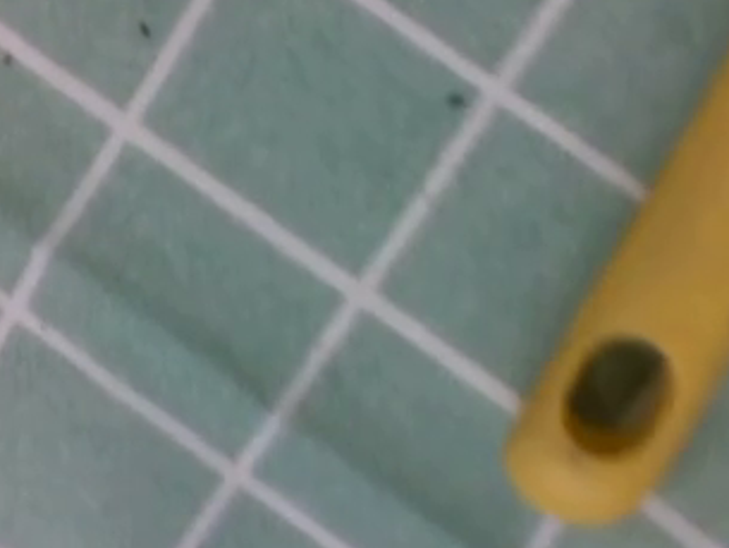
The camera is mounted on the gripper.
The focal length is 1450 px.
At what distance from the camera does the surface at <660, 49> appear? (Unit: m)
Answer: about 0.228 m
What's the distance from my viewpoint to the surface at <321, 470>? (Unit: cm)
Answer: about 24.6 cm
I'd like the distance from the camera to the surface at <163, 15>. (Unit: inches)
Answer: about 9.4 in
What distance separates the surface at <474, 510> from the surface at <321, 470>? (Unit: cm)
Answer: about 2.7 cm
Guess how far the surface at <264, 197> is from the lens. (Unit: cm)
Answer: about 24.0 cm
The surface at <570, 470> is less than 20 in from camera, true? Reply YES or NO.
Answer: YES
